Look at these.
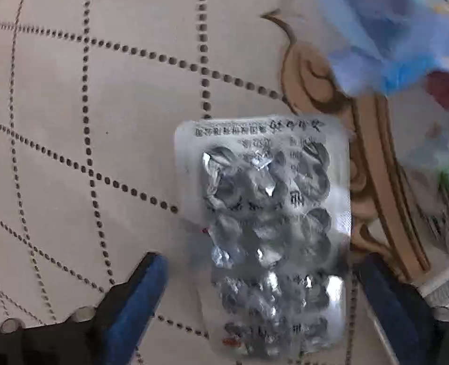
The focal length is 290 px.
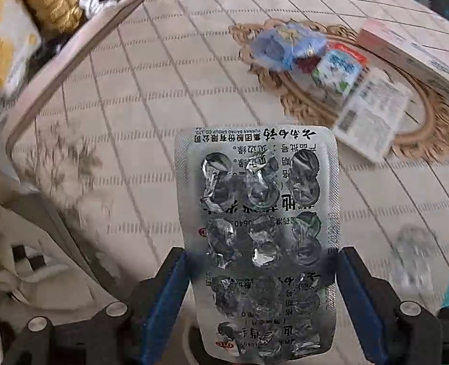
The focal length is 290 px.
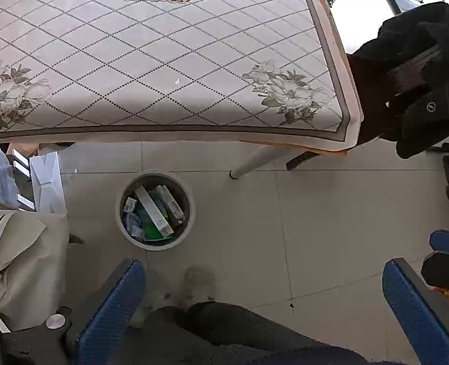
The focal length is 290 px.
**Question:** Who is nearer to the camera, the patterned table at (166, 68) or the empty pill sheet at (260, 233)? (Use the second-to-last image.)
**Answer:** The empty pill sheet

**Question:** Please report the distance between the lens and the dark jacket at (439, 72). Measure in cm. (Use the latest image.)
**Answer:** 80.9 centimetres

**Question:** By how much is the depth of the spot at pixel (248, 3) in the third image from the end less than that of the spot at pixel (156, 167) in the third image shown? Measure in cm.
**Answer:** 106.7 centimetres

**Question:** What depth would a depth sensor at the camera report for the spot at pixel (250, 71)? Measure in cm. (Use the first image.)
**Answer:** 10.9 centimetres

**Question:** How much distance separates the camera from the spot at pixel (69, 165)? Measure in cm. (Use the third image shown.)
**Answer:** 106.0 centimetres

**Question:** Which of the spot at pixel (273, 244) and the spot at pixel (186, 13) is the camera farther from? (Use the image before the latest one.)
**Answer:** The spot at pixel (186, 13)

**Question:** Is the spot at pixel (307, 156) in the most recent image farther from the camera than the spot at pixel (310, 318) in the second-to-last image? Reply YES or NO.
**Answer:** YES

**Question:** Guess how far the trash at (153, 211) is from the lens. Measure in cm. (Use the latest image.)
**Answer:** 87.2 centimetres

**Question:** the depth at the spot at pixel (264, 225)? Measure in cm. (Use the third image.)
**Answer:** 124.7 centimetres

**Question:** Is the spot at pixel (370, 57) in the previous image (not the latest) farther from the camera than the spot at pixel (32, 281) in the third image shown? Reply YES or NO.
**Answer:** NO

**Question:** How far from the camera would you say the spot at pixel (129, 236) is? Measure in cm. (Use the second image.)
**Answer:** 29.8 centimetres

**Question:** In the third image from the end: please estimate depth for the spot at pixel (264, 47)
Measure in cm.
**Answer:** 10.6 centimetres

